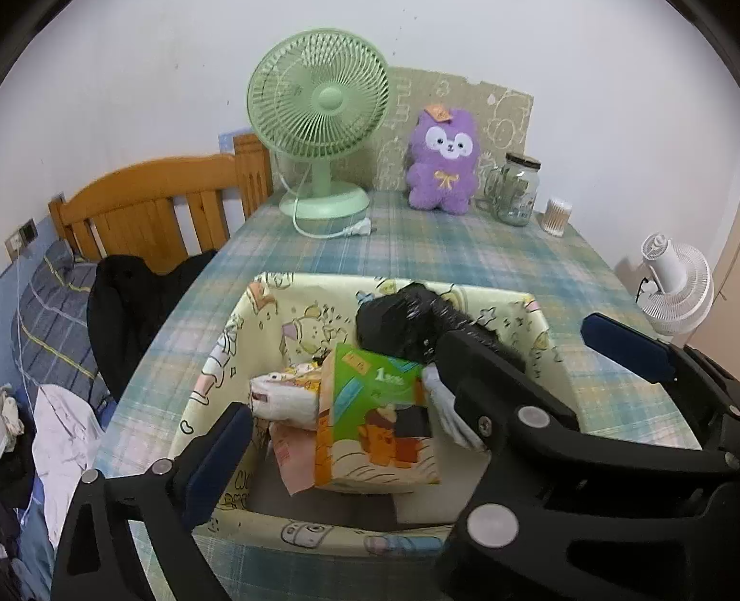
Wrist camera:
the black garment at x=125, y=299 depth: 53cm.
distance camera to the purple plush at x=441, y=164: 49cm.
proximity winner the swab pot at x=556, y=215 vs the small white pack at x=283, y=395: The small white pack.
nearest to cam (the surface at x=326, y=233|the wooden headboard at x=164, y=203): The surface at x=326, y=233.
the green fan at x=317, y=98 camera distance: 32cm.
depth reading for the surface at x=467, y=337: 9cm.
